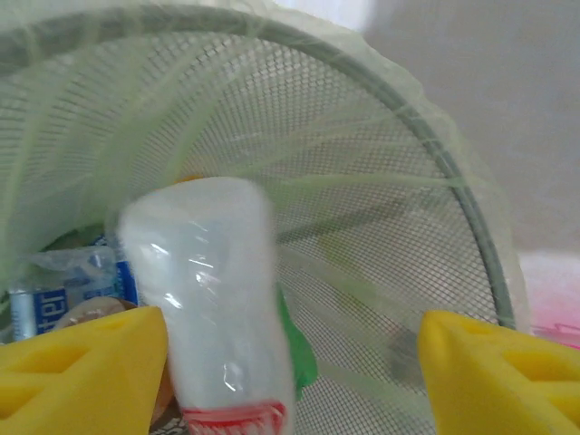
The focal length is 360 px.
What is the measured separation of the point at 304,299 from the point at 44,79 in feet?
0.780

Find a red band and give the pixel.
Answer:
(237,420)

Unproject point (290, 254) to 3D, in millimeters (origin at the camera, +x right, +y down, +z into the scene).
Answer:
(1, 32, 294)

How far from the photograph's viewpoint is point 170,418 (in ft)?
0.606

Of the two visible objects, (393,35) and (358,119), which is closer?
(358,119)

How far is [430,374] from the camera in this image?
0.286 ft

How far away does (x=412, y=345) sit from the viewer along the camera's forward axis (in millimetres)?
223

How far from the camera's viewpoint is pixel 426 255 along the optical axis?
212 millimetres

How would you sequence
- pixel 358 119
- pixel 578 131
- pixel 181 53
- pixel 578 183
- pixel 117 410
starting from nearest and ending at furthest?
pixel 117 410 → pixel 181 53 → pixel 358 119 → pixel 578 131 → pixel 578 183

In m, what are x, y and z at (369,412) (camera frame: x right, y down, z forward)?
(0.053, 0.130, 0.233)

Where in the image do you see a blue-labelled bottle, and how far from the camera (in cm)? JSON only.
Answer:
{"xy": [63, 294], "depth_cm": 20.4}

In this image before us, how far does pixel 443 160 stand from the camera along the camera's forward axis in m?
0.179

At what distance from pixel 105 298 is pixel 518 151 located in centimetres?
36.0

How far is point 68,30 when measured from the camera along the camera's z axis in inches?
3.31

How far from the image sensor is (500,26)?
264mm

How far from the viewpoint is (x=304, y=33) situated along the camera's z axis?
5.09 inches

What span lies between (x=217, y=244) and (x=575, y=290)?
47.8 centimetres

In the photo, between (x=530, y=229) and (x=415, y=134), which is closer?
(x=415, y=134)

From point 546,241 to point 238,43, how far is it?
1.365 ft
